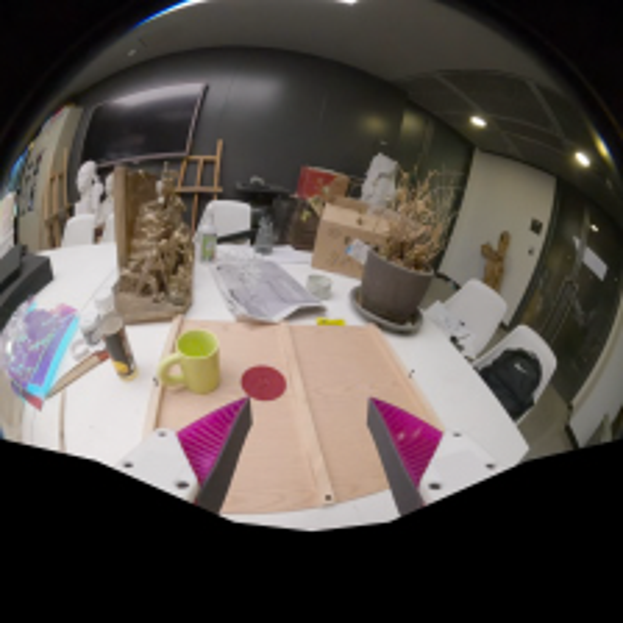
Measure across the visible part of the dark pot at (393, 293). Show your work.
True size ≈ 18.0 cm
Edge pixels: (363, 279), (418, 299)
Apparent size = √((418 − 363)² + (299 − 279)²) = 59 px
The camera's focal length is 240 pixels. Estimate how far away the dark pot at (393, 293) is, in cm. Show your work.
Distance from the camera = focal length × true size / apparent size = 240 × 18.0 / 59 = 73.2 cm
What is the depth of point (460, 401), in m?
0.508
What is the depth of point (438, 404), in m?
0.494
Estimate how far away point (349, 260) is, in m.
0.991
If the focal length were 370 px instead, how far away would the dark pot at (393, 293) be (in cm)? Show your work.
Distance from the camera = focal length × true size / apparent size = 370 × 18.0 / 59 = 112.9 cm
